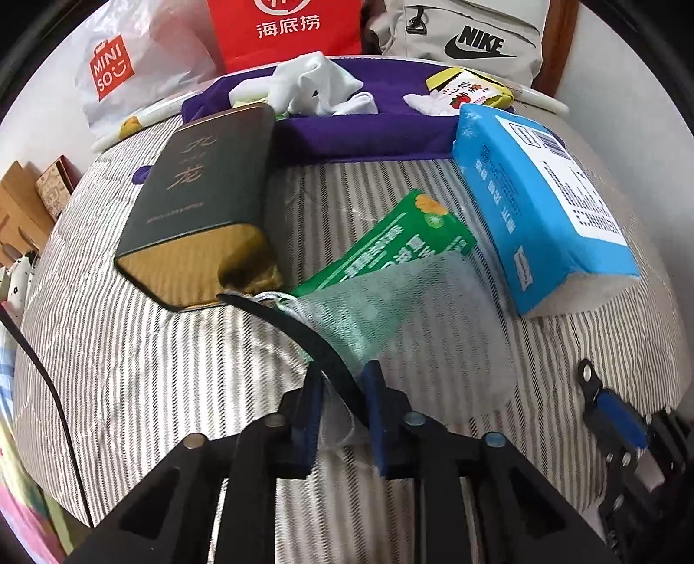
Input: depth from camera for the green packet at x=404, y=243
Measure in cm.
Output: About 14.7 centimeters.
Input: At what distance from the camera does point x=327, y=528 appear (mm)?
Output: 94 millimeters from the camera.
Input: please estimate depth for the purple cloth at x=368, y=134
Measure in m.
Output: Roughly 0.170 meters.
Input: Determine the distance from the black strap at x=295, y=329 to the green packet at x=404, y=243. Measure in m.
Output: The distance is about 0.079 meters.
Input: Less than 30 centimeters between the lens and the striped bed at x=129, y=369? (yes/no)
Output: yes
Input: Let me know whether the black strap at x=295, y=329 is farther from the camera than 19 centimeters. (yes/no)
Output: no
